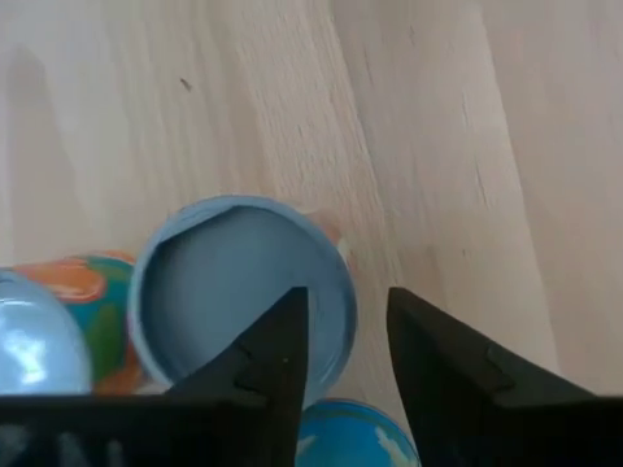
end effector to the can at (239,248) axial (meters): 0.011
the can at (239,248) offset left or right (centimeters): 3.1 left
